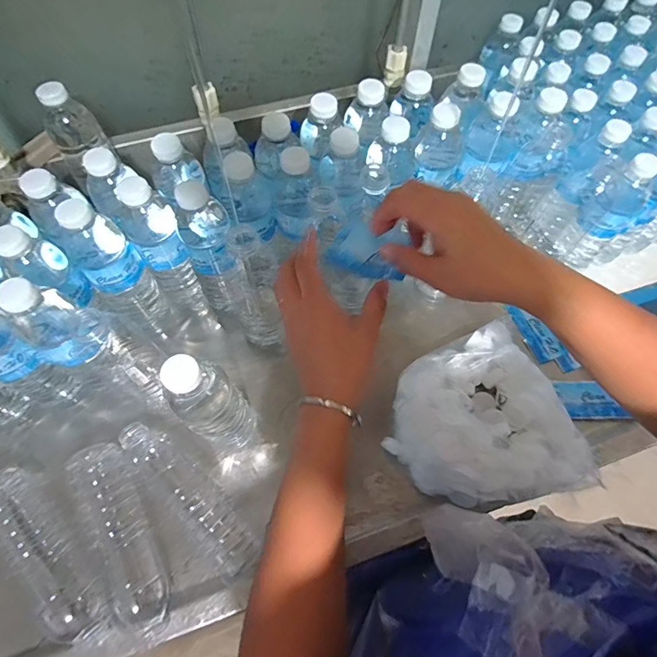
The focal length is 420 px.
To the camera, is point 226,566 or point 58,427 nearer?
point 226,566

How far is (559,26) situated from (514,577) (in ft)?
2.572

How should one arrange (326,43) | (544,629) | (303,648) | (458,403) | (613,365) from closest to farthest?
(544,629), (303,648), (613,365), (458,403), (326,43)

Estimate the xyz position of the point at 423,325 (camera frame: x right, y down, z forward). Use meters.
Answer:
(0.131, -0.004, 0.585)

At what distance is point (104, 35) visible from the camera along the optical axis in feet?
1.941

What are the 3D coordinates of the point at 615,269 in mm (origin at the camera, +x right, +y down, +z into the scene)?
(458, -94, 676)

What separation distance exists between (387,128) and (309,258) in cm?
21.3

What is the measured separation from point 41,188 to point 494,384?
22.03 inches

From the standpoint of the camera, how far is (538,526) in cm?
36.1

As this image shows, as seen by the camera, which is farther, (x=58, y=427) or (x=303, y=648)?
(x=58, y=427)

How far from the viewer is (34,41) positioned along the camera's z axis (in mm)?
572

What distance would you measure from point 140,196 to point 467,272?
33.2 centimetres

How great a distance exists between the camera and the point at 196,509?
458 millimetres

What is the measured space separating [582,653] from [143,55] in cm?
78.1

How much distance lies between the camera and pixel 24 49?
57.2cm

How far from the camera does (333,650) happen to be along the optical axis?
0.287 m

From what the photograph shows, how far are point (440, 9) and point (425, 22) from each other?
25 millimetres

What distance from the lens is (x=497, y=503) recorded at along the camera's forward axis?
1.496 ft

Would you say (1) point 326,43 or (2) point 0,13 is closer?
(2) point 0,13

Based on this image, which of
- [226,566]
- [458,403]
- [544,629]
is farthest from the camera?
[458,403]

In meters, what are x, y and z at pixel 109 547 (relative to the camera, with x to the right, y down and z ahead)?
(-0.232, 0.232, 0.448)

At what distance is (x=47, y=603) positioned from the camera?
1.366 feet

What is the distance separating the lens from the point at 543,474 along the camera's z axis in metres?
0.456
